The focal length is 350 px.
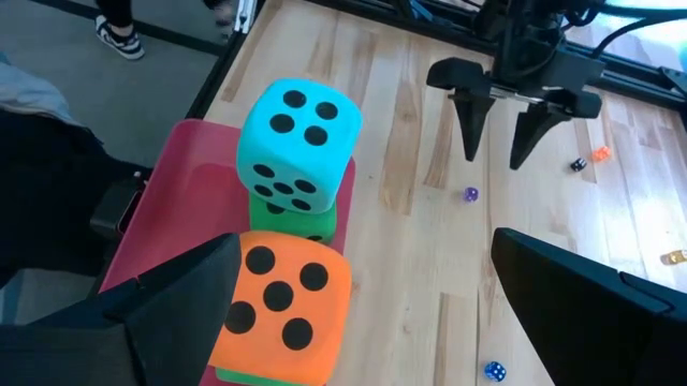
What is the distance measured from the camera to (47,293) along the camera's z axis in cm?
98.3

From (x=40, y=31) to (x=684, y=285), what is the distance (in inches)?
83.93

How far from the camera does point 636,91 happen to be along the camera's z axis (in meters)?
0.580

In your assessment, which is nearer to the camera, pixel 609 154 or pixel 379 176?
pixel 379 176

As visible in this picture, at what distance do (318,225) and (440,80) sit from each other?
0.192 m

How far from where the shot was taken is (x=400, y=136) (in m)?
0.467

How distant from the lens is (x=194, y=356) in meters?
0.080

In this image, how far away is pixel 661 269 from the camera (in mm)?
443

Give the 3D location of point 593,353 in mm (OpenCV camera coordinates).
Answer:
(52, 33, 71)

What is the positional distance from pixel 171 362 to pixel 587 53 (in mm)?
738

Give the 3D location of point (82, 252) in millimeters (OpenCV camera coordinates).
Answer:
(-376, 88, 502)

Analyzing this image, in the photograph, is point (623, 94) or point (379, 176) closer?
point (379, 176)

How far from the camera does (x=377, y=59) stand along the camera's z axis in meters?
0.525

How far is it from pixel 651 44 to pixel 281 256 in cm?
83.5

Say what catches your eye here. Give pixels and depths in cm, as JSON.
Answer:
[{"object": "pink mat", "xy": [177, 187], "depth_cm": 36.8}, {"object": "teal die", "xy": [295, 133], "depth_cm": 24.7}, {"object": "green die", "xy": [292, 224], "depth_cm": 30.4}, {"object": "orange die", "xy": [281, 306], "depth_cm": 19.4}]

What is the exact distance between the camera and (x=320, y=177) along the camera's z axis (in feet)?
0.806

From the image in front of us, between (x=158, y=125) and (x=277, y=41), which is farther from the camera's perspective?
(x=158, y=125)

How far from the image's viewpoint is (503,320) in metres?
0.379
